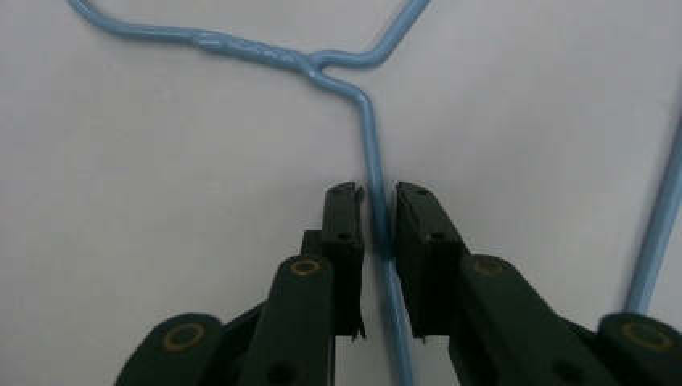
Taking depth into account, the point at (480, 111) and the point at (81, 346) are 14.5 cm apart.
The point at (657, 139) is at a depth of 10.8 cm.
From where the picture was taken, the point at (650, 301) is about 11.1 cm away.
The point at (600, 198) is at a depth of 10.9 cm.
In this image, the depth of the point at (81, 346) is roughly 10.9 cm.
